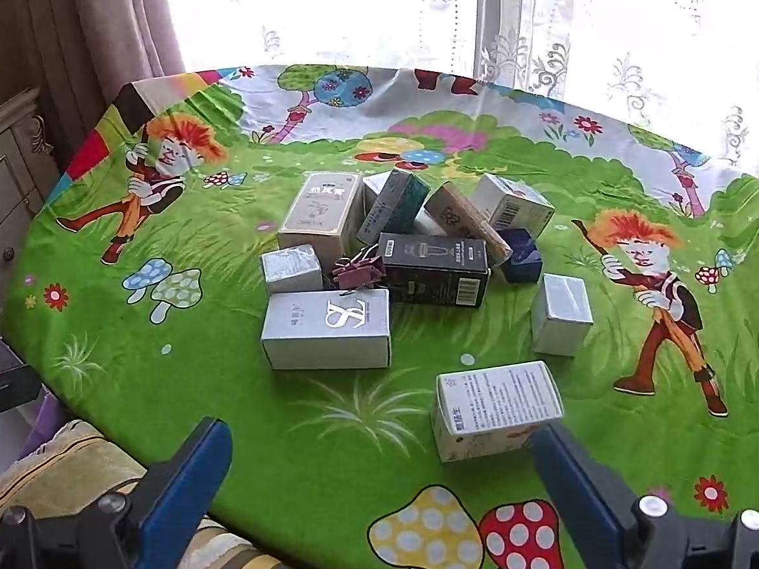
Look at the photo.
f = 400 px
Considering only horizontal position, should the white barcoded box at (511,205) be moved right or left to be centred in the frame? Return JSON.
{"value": "left"}
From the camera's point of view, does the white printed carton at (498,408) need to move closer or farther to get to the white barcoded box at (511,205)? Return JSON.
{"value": "farther"}
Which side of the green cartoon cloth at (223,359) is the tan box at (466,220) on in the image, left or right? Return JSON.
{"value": "right"}
